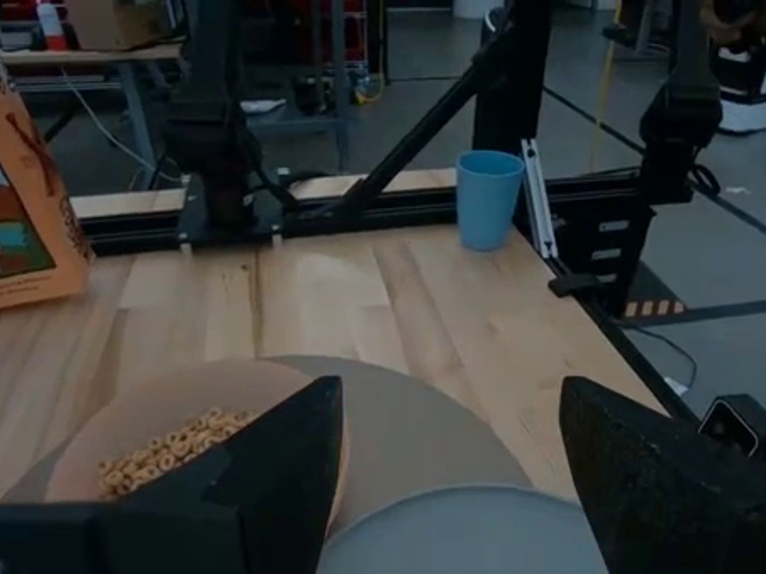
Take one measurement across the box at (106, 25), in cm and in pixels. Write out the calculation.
True size ≈ 38.6 cm
Edge pixels: (72, 25), (168, 25)
Apparent size = 168 − 72 = 96 px
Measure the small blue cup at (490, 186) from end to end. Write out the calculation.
True size ≈ 11.7 cm
Edge pixels: (490, 151), (490, 249)
Apparent size = 249 − 151 = 98 px
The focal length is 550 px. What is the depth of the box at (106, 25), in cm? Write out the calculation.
Distance = focal length × true size ÷ apparent size = 550 × 38.6 ÷ 96 = 221.1 cm
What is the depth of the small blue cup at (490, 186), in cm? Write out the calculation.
Distance = focal length × true size ÷ apparent size = 550 × 11.7 ÷ 98 = 65.7 cm
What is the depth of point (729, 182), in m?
3.14
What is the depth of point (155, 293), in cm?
58.7
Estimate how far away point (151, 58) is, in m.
2.35
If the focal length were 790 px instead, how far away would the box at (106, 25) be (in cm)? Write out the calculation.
Distance = focal length × true size ÷ apparent size = 790 × 38.6 ÷ 96 = 317.6 cm
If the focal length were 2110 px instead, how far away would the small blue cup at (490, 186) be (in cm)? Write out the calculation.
Distance = focal length × true size ÷ apparent size = 2110 × 11.7 ÷ 98 = 251.9 cm
